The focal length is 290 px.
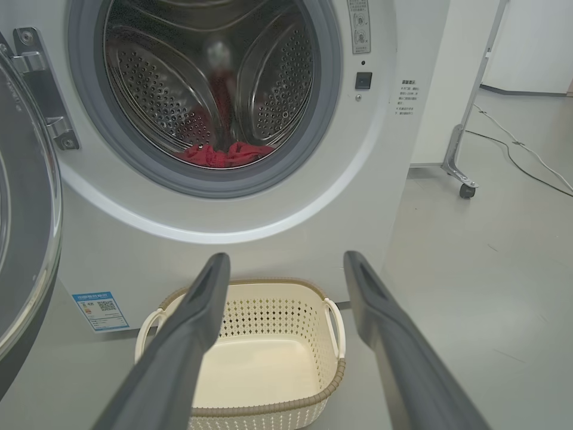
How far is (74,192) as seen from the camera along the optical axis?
14.74 inches

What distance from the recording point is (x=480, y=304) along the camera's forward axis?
698 millimetres

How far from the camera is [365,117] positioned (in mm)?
409

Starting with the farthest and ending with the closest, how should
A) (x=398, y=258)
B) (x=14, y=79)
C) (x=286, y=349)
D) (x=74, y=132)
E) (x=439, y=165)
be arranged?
(x=439, y=165)
(x=398, y=258)
(x=286, y=349)
(x=74, y=132)
(x=14, y=79)

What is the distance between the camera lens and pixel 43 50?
0.984 ft

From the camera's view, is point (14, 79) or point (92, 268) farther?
point (92, 268)

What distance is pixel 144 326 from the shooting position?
0.410m

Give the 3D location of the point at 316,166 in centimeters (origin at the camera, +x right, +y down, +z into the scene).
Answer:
(4.4, -7.1, 43.0)

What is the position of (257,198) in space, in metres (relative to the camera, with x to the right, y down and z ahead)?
(-0.043, -0.024, 0.439)

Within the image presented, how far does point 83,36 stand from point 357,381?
0.627 m

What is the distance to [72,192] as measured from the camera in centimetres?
37.5

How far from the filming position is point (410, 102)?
387 mm

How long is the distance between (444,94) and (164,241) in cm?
102.4

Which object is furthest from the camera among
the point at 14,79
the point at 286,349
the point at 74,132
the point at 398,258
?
the point at 398,258

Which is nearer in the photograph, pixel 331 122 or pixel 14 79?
pixel 14 79

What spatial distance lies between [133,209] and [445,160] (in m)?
1.143

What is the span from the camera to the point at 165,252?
0.450m

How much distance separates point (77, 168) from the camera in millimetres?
368

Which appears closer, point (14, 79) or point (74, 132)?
point (14, 79)

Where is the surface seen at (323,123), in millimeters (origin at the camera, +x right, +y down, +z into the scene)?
(51, -127, 410)

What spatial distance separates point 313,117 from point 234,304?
1.103 ft

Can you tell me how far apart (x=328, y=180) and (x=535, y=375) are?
1.886ft

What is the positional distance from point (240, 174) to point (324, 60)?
0.182 metres
